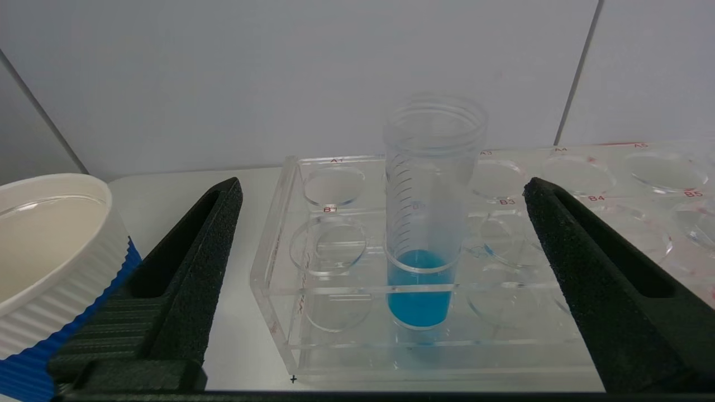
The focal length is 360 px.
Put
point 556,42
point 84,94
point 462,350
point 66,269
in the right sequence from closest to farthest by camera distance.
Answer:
point 66,269
point 462,350
point 556,42
point 84,94

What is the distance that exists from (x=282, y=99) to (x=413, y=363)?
0.687 feet

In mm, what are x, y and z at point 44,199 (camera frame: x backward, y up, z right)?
(-173, 0, -150)

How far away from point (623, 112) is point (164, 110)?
0.37 m

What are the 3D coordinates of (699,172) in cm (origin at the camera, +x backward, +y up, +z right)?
(-28.6, 2.1, 27.7)

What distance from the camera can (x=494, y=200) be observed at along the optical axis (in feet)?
0.81

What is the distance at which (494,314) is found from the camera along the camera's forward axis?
19.6 cm

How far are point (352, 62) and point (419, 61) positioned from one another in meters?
0.05

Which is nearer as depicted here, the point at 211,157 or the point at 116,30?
the point at 116,30

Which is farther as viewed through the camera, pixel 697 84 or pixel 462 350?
pixel 697 84

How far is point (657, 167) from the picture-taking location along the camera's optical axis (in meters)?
0.29

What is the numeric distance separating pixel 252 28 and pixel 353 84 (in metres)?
0.08

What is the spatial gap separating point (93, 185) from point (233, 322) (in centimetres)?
11.0

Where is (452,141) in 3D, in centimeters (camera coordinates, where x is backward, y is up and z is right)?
(-29.2, 4.6, 8.0)

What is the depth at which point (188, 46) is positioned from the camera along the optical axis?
0.26m

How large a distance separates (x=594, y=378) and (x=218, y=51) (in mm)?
304

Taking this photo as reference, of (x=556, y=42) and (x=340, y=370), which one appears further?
(x=556, y=42)

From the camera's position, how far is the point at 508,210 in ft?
0.78

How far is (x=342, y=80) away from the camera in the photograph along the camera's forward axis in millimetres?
271

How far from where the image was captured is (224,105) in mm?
291

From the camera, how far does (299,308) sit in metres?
0.20

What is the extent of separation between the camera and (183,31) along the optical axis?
0.832ft

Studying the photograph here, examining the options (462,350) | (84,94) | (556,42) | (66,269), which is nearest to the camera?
(66,269)
